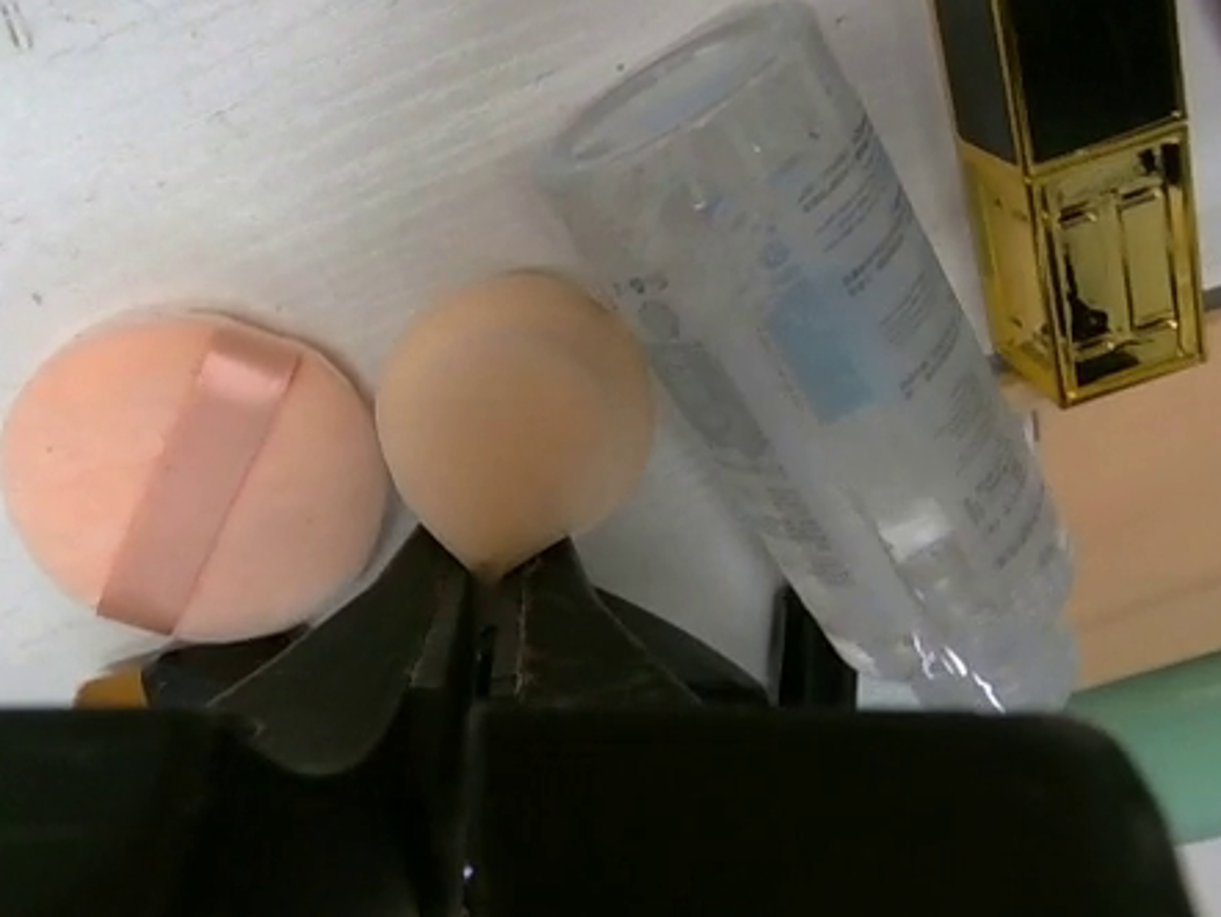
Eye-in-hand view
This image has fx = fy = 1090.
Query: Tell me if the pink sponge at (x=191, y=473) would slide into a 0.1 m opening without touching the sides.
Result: Yes.
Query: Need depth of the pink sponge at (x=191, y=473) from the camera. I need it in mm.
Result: 170 mm.
